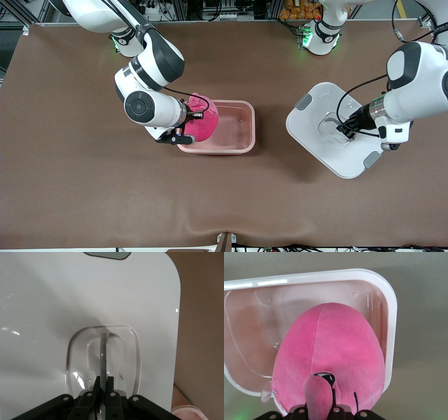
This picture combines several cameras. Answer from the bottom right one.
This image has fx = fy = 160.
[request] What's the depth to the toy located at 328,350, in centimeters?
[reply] 16.8 cm
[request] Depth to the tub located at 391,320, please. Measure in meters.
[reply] 0.233 m
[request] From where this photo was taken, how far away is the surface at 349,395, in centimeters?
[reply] 15.3 cm
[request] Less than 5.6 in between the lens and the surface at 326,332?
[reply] nope
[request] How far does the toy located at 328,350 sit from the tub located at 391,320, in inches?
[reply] 4.5 in
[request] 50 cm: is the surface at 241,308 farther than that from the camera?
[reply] nope
